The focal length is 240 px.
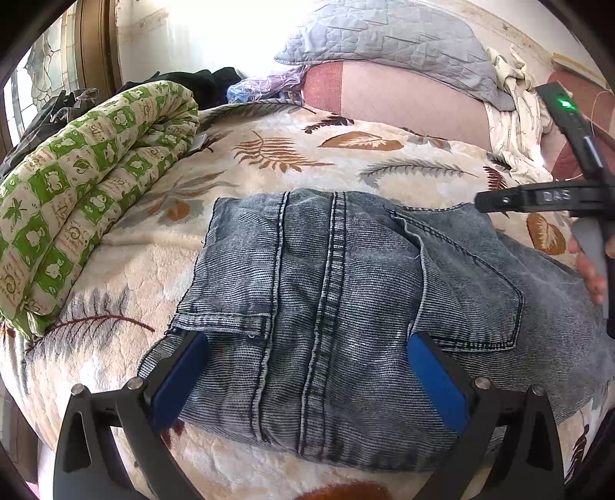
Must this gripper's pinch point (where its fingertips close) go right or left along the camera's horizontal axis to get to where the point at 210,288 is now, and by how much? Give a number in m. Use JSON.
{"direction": "left", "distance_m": 0.056}

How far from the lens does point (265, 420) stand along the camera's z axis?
0.081 m

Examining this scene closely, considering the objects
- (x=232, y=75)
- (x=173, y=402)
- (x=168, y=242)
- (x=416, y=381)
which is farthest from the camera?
(x=232, y=75)

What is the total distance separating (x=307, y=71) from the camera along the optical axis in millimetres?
473

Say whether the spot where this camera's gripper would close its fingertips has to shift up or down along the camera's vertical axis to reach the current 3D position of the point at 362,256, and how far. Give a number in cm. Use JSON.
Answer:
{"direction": "up", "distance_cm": 4.0}

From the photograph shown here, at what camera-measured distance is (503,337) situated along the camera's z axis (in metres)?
0.114

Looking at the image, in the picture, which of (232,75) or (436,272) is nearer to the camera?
(436,272)

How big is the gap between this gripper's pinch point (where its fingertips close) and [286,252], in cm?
4.5

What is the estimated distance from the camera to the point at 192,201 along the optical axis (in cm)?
24.6

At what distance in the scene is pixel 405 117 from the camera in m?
0.468

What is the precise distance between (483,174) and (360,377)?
48.2cm

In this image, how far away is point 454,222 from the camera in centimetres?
21.3

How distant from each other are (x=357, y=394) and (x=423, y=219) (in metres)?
0.178

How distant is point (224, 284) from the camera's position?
12.9cm

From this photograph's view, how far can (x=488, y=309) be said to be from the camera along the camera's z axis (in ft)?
0.412

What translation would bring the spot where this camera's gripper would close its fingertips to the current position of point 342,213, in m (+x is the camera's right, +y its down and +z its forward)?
(0.025, -0.070, 0.025)

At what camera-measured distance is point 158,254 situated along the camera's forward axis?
17.8 centimetres

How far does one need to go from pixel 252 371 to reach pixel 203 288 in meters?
0.061

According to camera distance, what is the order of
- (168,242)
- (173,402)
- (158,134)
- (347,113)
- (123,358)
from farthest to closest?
1. (347,113)
2. (158,134)
3. (168,242)
4. (123,358)
5. (173,402)

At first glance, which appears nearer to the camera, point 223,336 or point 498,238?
point 223,336

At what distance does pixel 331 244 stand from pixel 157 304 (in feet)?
0.436

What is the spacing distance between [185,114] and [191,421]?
0.461 m

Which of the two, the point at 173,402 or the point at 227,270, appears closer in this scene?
the point at 173,402

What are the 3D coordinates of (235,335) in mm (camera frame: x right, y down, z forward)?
(-34, 34, 106)

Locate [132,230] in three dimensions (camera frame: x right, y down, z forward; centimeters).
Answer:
(-19.4, -3.9, 20.9)

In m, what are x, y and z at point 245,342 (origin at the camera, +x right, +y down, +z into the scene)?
(-0.029, 0.036, 0.104)

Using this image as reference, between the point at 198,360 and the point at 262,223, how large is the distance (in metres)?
0.096
